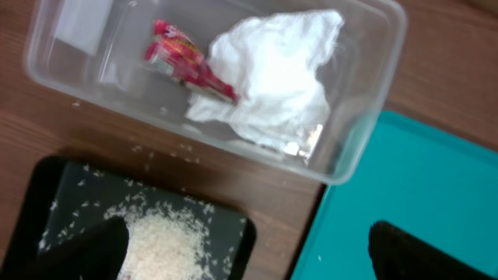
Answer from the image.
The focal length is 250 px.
<question>Teleop check — nudging the hand 20 cm forward, would it still be short of the red wrapper located at (173, 55)? Yes or no?</question>
<answer>Yes.</answer>
<question>The red wrapper located at (173, 55), relative to the gripper: left side or right side?</question>
<answer>left</answer>
